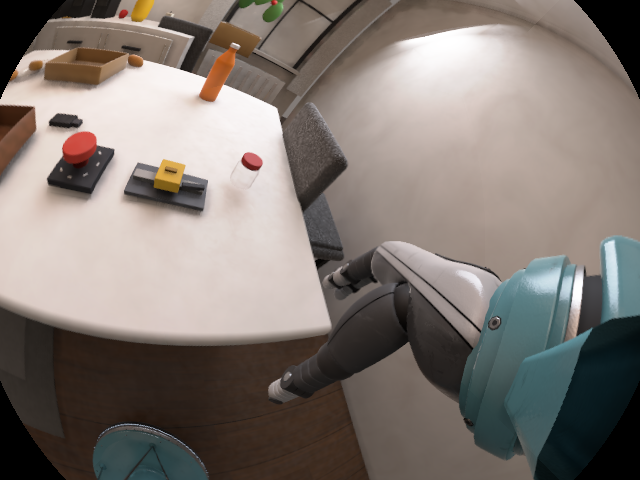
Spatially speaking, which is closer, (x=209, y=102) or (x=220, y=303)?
(x=220, y=303)

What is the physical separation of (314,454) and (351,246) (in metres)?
1.377

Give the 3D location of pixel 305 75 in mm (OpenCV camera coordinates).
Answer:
(-174, -1970, 1983)

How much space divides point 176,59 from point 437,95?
1898 mm

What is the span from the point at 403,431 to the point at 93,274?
4.842 feet

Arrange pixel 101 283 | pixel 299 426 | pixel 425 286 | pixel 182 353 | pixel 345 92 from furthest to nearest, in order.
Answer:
pixel 345 92 → pixel 299 426 → pixel 182 353 → pixel 101 283 → pixel 425 286

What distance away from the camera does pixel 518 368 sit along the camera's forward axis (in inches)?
0.91

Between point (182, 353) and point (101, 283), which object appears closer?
point (101, 283)

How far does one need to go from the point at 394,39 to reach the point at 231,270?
235.6cm

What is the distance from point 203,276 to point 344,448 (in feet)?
4.740

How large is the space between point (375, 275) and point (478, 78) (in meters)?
1.510

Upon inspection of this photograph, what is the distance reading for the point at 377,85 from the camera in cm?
139.3

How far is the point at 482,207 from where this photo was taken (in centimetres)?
77.5

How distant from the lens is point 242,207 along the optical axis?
20.79 inches

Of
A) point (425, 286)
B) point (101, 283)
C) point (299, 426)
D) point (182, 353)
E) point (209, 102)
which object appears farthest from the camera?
point (299, 426)

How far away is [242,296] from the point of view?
399mm

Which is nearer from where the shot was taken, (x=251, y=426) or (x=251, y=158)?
(x=251, y=158)

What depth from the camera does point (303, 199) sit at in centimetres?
69.8

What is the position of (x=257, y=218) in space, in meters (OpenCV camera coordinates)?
(-0.167, -0.057, 0.543)

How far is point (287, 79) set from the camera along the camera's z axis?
2.118 meters

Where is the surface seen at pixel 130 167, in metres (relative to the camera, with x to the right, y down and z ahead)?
(-0.459, -0.176, 0.342)

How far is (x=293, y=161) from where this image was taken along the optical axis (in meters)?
0.783

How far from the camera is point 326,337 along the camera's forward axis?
137.0 centimetres
